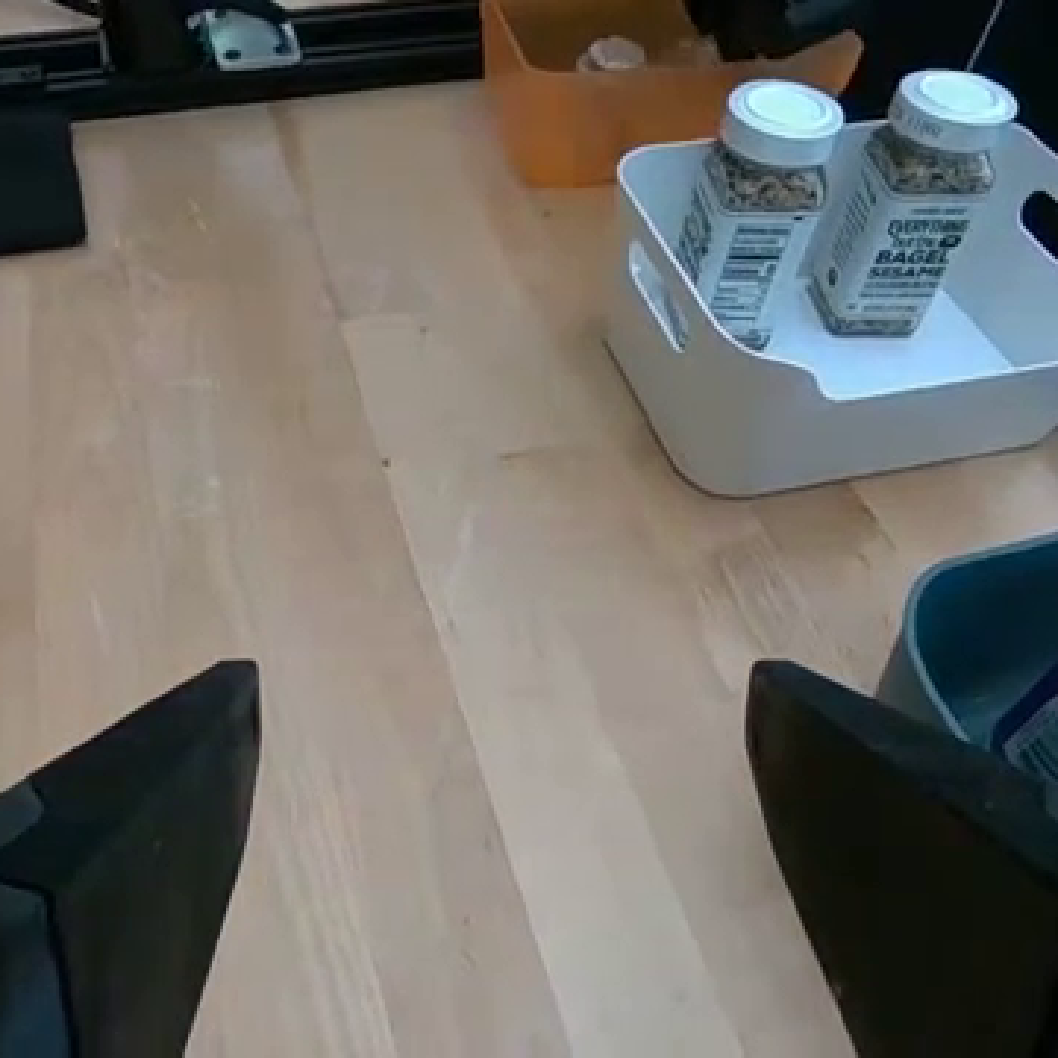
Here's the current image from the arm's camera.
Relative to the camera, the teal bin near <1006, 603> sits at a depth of 29.3 centimetres.
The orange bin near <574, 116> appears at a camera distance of 49.5 centimetres.
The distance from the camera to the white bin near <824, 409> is 34.9 centimetres.
